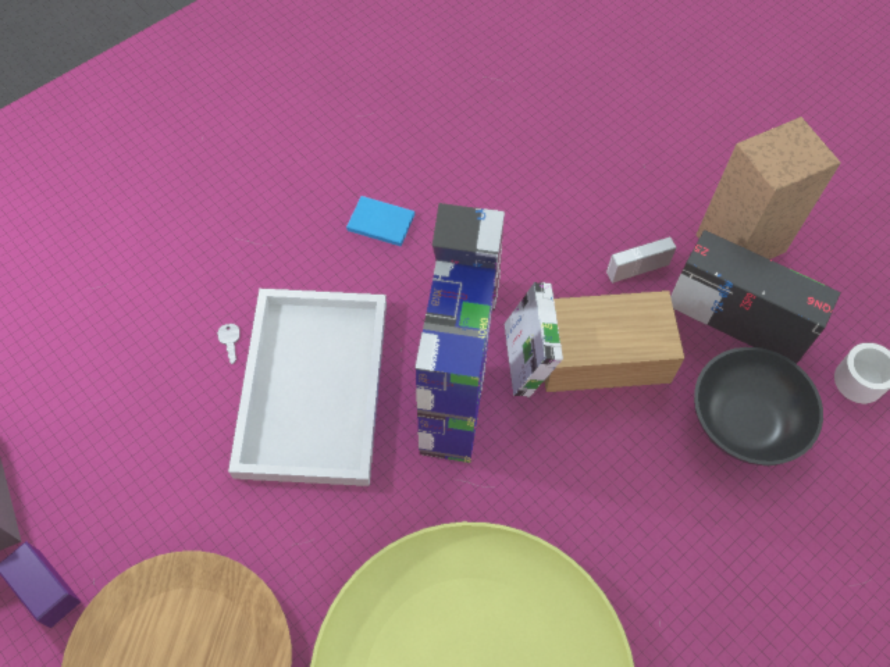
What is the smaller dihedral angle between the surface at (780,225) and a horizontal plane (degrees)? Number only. 90
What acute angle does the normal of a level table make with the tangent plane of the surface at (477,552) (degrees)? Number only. 69
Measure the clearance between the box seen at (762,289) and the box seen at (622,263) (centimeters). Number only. 1.6
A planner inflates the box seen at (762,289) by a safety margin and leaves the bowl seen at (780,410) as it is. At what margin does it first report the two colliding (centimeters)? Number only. 1.5
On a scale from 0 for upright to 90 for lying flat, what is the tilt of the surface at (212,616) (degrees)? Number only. 90
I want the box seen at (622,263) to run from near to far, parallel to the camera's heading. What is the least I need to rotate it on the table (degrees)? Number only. 69
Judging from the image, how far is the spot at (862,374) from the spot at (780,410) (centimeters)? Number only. 8.2
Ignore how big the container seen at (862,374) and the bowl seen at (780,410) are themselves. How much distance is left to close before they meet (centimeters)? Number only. 3.6
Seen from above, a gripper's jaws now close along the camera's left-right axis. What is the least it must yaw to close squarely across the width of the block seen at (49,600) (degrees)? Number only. 46
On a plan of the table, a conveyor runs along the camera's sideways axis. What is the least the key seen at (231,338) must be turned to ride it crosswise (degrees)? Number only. 12
